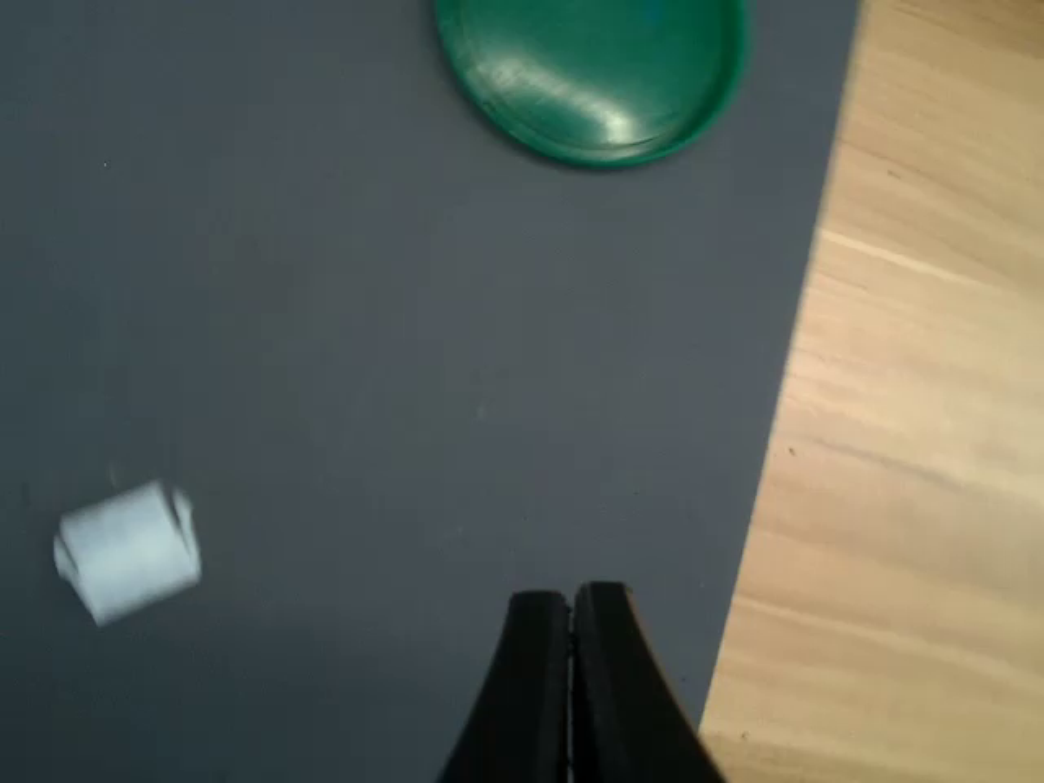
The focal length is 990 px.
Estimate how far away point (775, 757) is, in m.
0.280
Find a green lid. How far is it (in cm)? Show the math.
Pixel: (596, 82)
Opposite edges: (462, 83), (736, 83)
Apparent size = 736 - 462 = 274 px
Actual size ~ 7.9 cm
Distance = focal length * actual size / apparent size = 990 * 7.9 / 274 = 28.5 cm
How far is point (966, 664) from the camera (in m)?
0.295
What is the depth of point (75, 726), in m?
0.239
